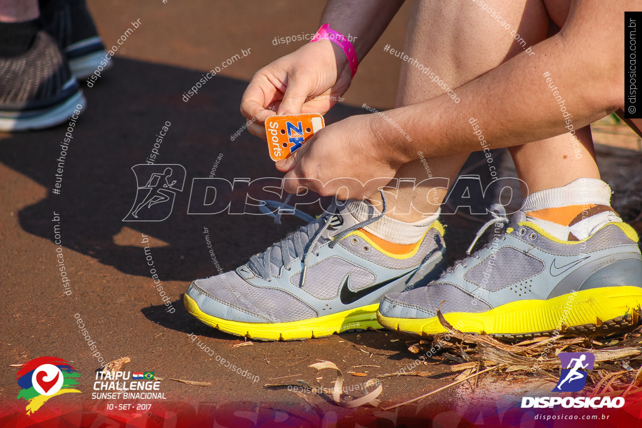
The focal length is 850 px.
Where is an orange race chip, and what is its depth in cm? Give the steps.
Location: (290, 133)
Endpoints: (268, 145), (321, 115)
Size in the image = √((321 − 268)² + (145 − 115)²) = 61 px
Actual size ≈ 6.0 cm
Distance = focal length × actual size / size in the image = 850 × 6.0 / 61 = 83.6 cm
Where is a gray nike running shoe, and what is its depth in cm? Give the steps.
Location: (313, 283)
Endpoints: (189, 312), (444, 248)
Size in the image = √((444 − 189)² + (312 − 248)²) = 263 px
Actual size ≈ 26.1 cm
Distance = focal length × actual size / size in the image = 850 × 26.1 / 263 = 84.4 cm
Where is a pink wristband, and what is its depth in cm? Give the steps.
Location: (340, 44)
Endpoints: (321, 26), (358, 65)
Size in the image = √((358 − 321)² + (65 − 26)²) = 54 px
Actual size ≈ 5.7 cm
Distance = focal length × actual size / size in the image = 850 × 5.7 / 54 = 89.7 cm
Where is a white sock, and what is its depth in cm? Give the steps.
Location: (572, 197)
Endpoints: (523, 210), (610, 205)
Size in the image = √((610 − 523)² + (210 − 205)²) = 87 px
Actual size ≈ 8.4 cm
Distance = focal length × actual size / size in the image = 850 × 8.4 / 87 = 82.1 cm
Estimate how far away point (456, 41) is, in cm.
79.9
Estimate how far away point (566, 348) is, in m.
0.795
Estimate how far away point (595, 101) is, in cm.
69.6
